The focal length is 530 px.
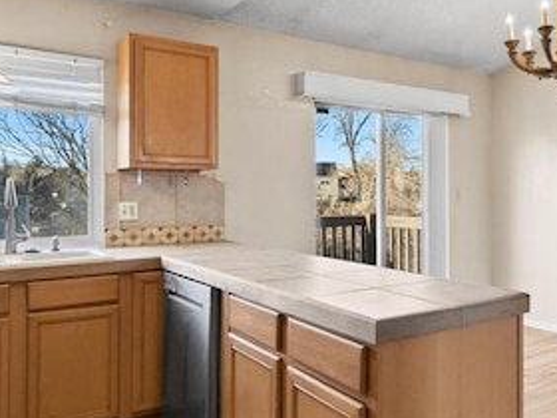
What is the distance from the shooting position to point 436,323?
1413 millimetres

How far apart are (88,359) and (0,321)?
0.41 meters

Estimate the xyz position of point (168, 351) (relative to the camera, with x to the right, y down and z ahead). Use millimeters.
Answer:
(-500, 667, 2666)

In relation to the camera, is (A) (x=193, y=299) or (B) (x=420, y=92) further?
(B) (x=420, y=92)

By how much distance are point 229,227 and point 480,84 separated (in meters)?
2.83

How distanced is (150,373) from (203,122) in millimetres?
1374

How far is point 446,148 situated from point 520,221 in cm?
97

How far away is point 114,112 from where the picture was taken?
10.6 feet

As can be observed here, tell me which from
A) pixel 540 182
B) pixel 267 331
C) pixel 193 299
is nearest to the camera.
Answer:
pixel 267 331

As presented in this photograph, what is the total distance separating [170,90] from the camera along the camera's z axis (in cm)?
307

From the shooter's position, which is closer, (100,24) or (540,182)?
(100,24)

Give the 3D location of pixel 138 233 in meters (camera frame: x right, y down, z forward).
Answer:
(-0.80, 0.14, 3.32)

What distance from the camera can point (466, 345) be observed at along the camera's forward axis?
148 cm

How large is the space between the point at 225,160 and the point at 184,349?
4.75 ft

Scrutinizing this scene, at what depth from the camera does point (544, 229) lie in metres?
4.44

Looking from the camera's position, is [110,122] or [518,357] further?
[110,122]

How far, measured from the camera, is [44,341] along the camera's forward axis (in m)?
2.57

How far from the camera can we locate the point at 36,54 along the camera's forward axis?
10.0 feet

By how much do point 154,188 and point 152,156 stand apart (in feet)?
1.19

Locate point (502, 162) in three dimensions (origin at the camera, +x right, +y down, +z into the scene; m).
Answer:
(2.13, -0.45, 4.79)

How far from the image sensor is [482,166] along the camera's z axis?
15.9 feet

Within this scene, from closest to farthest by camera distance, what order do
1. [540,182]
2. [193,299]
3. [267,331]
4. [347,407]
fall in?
[347,407] → [267,331] → [193,299] → [540,182]

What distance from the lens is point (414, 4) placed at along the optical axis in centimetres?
356
